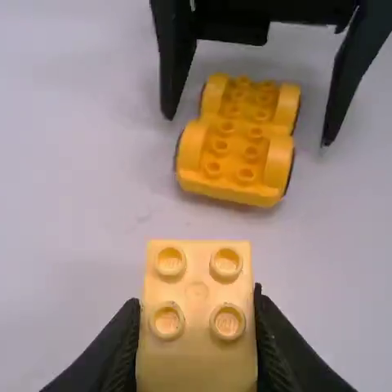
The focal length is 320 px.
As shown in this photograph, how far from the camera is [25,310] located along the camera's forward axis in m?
0.137

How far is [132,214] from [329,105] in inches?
4.83

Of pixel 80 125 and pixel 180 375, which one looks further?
pixel 80 125

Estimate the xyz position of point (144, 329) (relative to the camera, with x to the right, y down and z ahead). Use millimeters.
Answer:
(-14, 35, 84)

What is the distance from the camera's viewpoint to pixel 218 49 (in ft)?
0.922

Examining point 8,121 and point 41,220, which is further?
point 8,121

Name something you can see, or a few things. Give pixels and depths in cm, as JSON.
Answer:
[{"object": "yellow block", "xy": [198, 355], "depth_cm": 8.2}]

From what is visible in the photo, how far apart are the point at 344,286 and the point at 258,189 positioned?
0.059 meters

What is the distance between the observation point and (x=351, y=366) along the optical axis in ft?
0.405

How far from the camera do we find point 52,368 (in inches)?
4.83

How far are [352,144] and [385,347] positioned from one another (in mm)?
125

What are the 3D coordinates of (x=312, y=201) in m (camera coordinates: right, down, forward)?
(0.064, 0.003, 0.175)

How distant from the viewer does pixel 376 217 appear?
0.553 ft

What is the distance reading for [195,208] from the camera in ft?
0.564

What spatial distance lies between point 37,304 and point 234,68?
0.220 metres

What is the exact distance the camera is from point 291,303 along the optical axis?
0.457 ft

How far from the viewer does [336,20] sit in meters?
0.200

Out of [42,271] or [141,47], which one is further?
[141,47]
